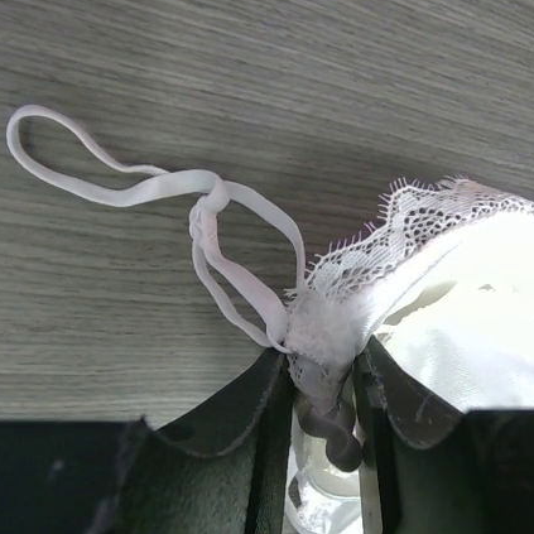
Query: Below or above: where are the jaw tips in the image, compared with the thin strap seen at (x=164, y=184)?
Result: Below.
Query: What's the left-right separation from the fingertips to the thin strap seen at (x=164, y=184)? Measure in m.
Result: 0.05m left.
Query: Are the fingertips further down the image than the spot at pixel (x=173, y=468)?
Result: No.
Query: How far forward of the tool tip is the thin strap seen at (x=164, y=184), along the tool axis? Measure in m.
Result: 0.04m.
